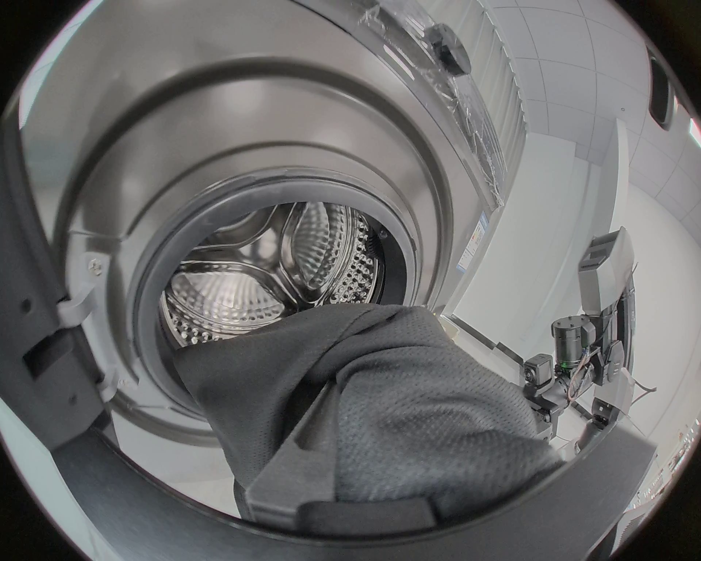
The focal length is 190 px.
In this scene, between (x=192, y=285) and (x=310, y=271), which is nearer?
(x=192, y=285)

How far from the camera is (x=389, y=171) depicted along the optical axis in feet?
0.51

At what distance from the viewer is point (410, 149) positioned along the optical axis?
0.15m

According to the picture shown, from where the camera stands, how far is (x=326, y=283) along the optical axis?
0.57 meters

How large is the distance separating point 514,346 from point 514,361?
18.7 cm

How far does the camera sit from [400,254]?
21.8cm

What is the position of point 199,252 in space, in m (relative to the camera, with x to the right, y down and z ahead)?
(-0.316, -0.057, 0.332)

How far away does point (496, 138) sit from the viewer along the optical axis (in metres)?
0.22

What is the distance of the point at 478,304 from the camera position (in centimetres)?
206.1

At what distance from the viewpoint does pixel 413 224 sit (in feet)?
0.68

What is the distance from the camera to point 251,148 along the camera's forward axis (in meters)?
0.09

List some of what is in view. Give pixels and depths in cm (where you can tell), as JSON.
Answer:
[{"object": "garment", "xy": [409, 423]}, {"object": "drum", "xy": [270, 271], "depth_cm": 43.9}]

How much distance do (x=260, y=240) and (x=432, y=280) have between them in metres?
0.35

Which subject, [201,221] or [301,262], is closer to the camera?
[201,221]

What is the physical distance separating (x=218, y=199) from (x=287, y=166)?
0.05m

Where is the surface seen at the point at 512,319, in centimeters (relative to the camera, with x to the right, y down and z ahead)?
(191.4, 46.4, 179.2)

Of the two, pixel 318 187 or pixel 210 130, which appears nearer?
pixel 210 130

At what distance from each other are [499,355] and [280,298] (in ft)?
8.07
